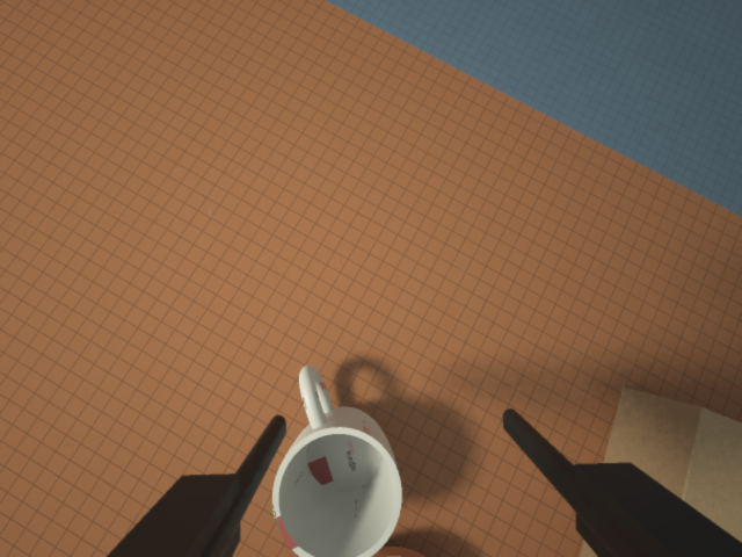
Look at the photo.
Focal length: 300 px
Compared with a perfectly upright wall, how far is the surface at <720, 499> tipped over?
90°
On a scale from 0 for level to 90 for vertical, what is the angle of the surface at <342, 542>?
89°
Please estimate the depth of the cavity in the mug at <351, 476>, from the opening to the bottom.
6 centimetres
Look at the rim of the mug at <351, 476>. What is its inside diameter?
7 centimetres
